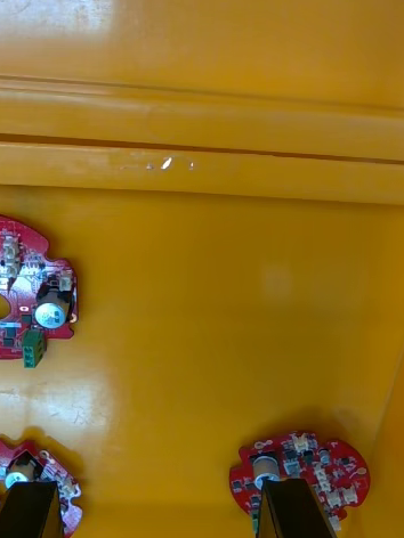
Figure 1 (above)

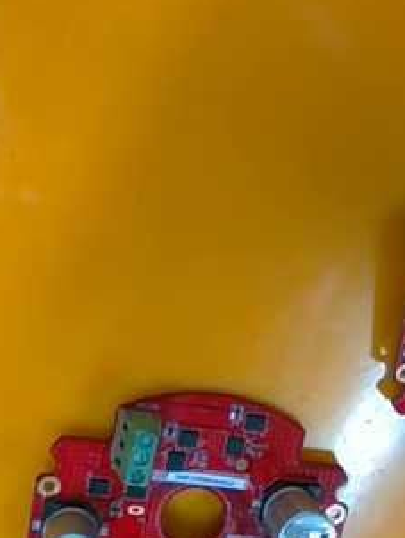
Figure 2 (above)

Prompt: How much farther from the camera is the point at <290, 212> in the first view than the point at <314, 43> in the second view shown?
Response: 75 millimeters

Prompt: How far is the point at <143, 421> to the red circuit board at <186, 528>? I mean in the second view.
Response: Roughly 43 millimeters

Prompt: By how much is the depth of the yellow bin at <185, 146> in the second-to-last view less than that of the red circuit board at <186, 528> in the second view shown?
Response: 41 millimeters

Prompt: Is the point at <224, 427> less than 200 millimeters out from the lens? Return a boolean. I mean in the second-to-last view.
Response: False

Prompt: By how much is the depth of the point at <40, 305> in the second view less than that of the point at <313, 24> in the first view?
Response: 36 millimeters

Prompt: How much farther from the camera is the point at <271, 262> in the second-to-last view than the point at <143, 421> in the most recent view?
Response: 68 millimeters

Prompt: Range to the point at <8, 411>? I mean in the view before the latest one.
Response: Roughly 264 millimeters

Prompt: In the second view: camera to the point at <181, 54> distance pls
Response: Roughly 162 millimeters

